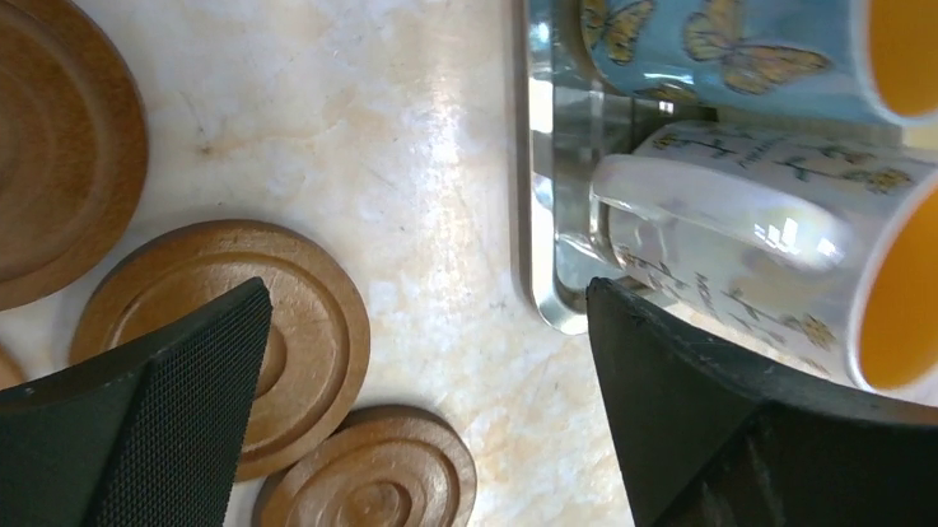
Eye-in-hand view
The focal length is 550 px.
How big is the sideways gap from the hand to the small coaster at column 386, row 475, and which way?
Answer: Left 1.9 centimeters.
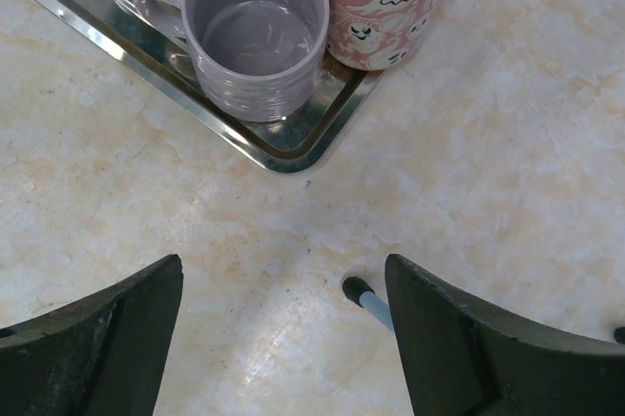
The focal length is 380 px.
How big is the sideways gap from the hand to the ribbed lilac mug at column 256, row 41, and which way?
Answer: Left 2.6 centimeters.
